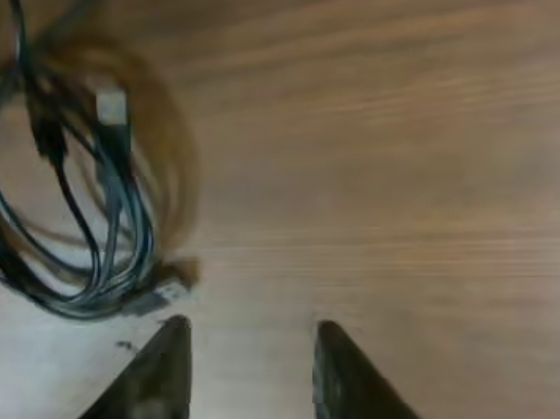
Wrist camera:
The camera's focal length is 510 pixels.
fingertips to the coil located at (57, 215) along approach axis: 0.142 m
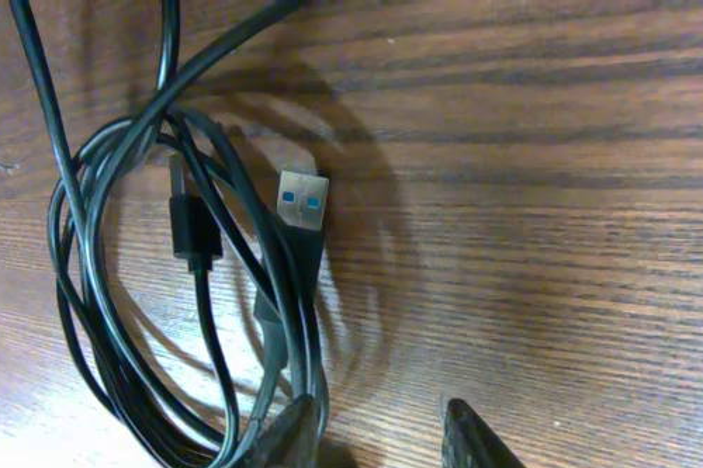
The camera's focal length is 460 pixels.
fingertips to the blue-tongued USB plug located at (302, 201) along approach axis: 0.038 m
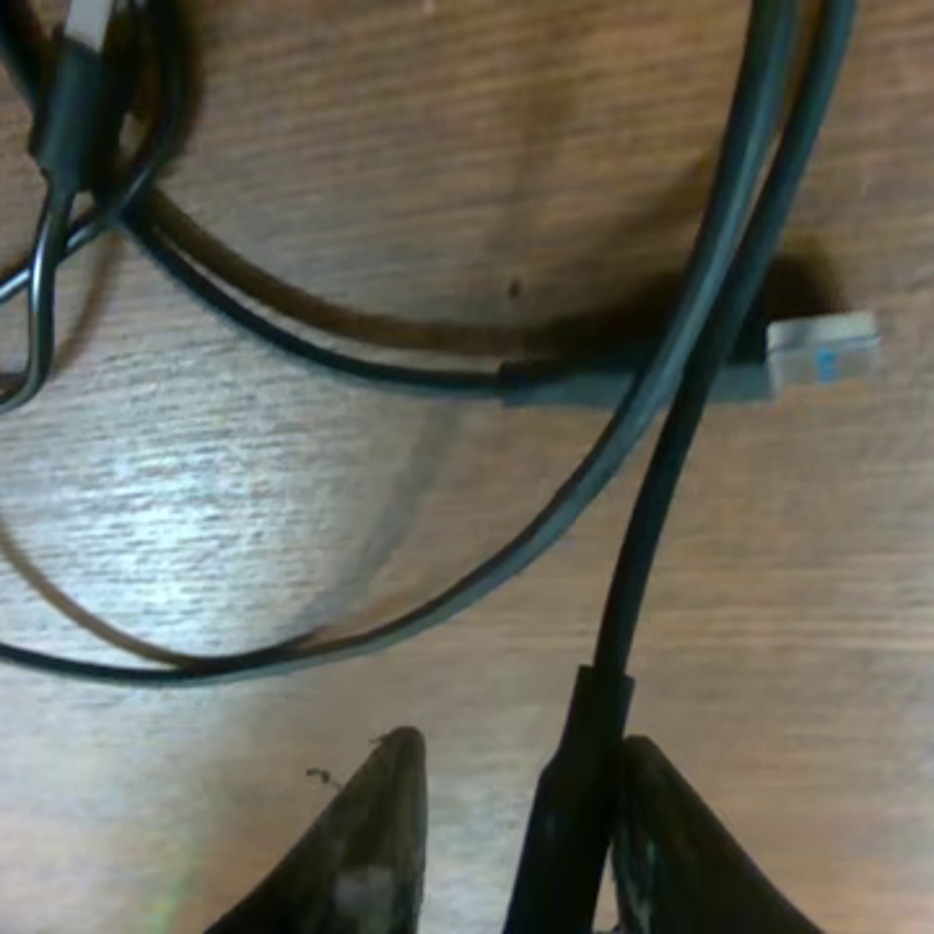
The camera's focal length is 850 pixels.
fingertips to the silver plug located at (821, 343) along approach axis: 0.033 m
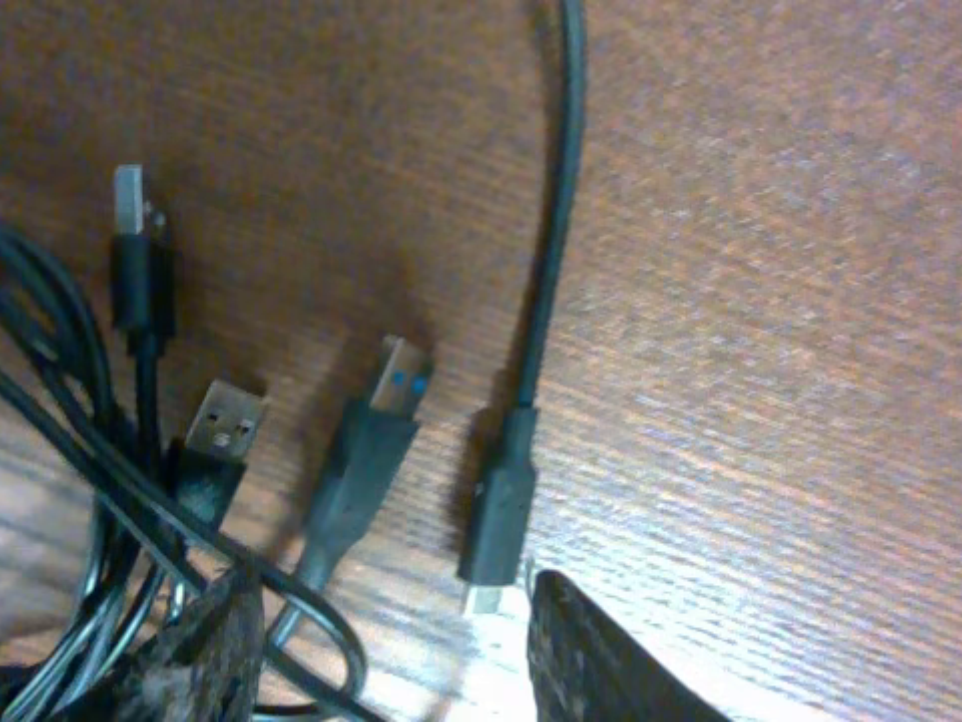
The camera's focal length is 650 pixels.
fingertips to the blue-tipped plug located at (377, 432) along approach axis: 0.032 m
